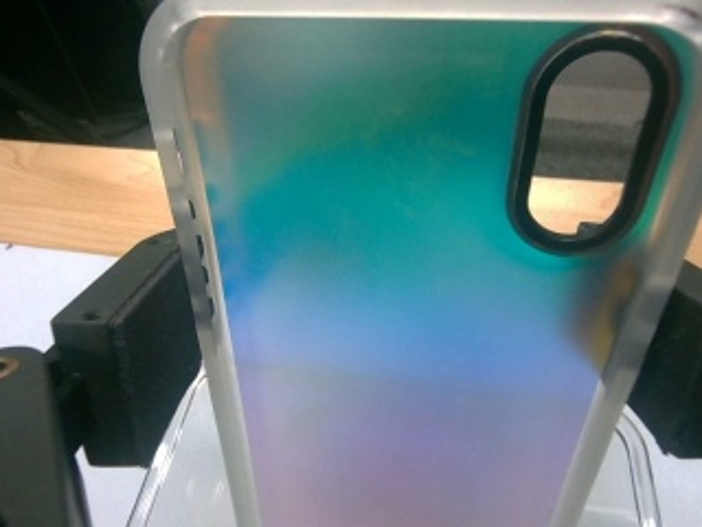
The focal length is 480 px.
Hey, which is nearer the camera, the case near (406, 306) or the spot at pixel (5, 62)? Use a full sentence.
In the comparison between the case near (406, 306) and the spot at pixel (5, 62), the closer to the camera is the case near (406, 306).
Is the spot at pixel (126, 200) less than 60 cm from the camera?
yes
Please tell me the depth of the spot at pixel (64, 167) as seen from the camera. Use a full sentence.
Along the camera's viewing axis, the spot at pixel (64, 167) is 31.8 cm out.
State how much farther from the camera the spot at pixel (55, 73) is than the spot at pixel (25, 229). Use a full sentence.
The offset in depth of the spot at pixel (55, 73) relative to the spot at pixel (25, 229) is 92.8 cm.
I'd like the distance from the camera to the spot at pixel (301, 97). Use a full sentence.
From where the picture was taken, the spot at pixel (301, 97) is about 6.7 cm away.
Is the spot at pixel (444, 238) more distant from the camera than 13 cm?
no
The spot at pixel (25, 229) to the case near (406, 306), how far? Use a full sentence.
From the spot at pixel (25, 229) to the case near (406, 306) it is 28.9 cm.
